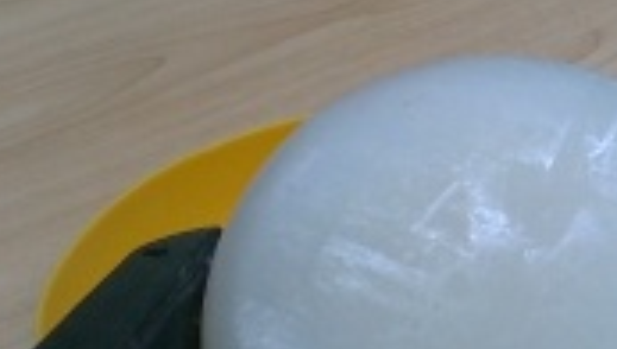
1. Check whether the distance from the camera to the white ball at (508, 343) is below 100 mm.
yes
2. What's the depth to the spot at (579, 219)? Measure in mm. Roughly is fine.
I'd say 75 mm.
3. Say the depth of the spot at (372, 268). Measure in mm. Roughly is fine.
That's 76 mm.
4. What's the camera depth reading for the spot at (144, 151)? Measure in mm. Roughly is fine.
Close to 262 mm.
